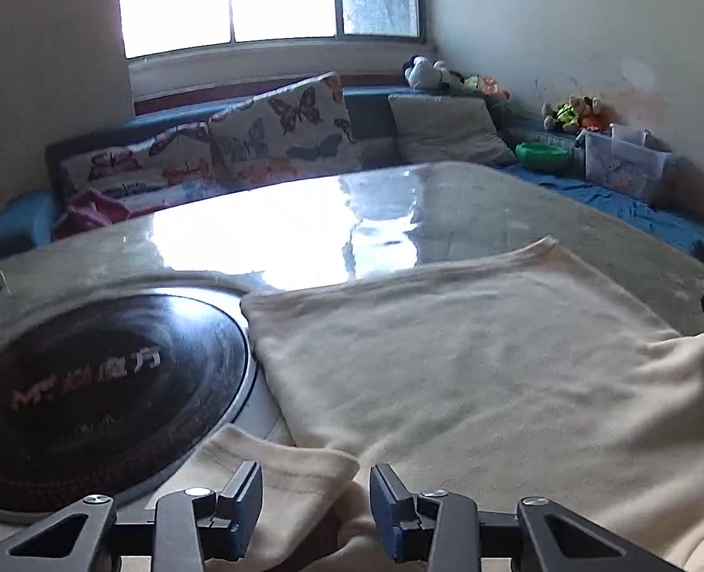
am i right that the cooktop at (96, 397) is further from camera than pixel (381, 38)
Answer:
No.
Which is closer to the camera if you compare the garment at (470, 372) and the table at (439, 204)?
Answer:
The garment.
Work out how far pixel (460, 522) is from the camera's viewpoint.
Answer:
That's 0.09 m.
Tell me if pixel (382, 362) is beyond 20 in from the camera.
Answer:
No.
